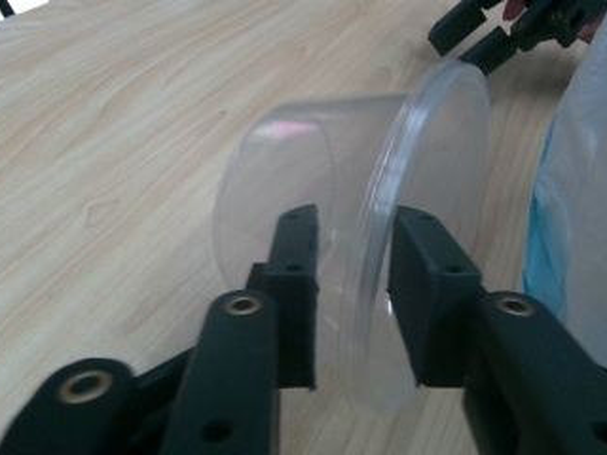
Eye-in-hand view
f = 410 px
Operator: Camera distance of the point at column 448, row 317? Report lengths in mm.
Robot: Looking through the camera, the point at column 448, row 317 is about 78 millimeters away.
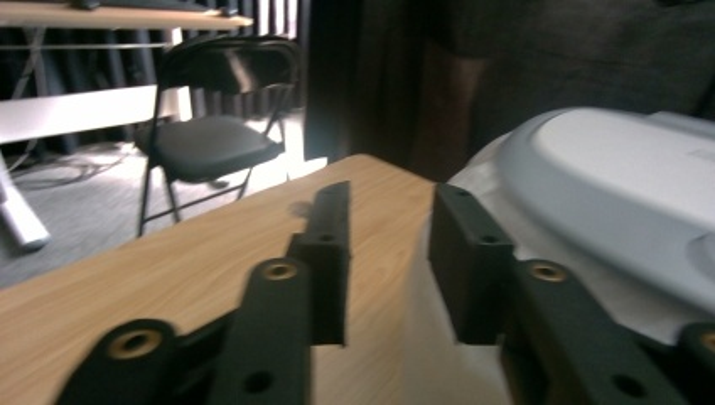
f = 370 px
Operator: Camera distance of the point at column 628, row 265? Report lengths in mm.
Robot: Looking through the camera, the point at column 628, row 265 is about 104 millimeters away.
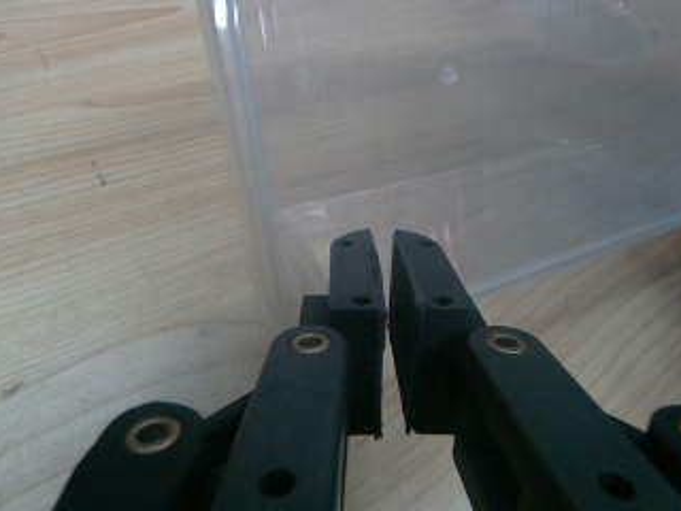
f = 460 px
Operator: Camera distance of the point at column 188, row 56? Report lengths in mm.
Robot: Looking through the camera, the point at column 188, row 56 is about 196 millimeters away.
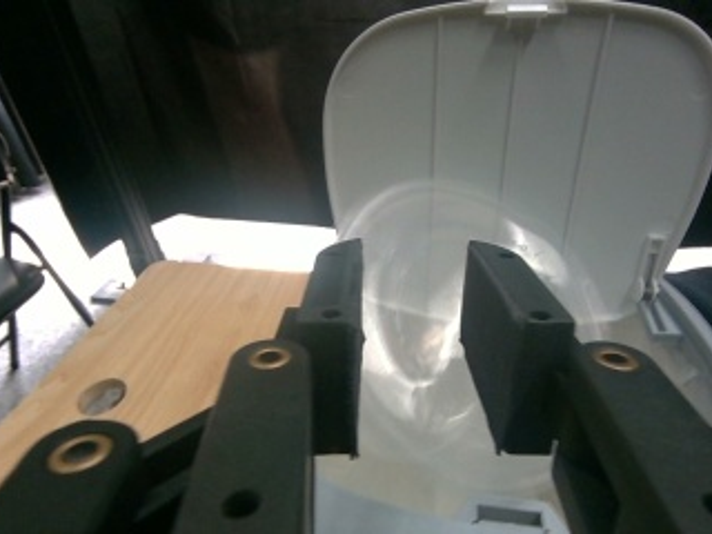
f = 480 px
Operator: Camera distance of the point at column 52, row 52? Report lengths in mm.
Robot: Looking through the camera, the point at column 52, row 52 is about 1243 millimeters away.
